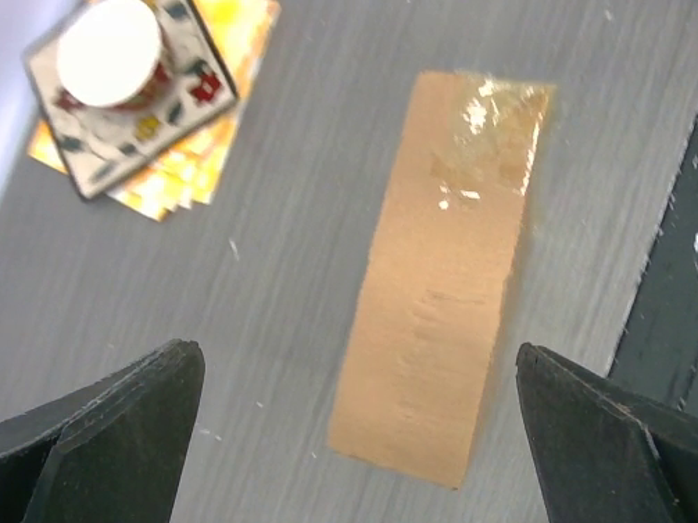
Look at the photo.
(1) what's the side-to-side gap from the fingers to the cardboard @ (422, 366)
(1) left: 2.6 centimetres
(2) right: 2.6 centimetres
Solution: (2) right: 2.6 centimetres
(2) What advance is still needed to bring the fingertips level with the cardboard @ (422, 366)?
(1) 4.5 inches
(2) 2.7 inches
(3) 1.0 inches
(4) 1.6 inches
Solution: (4) 1.6 inches
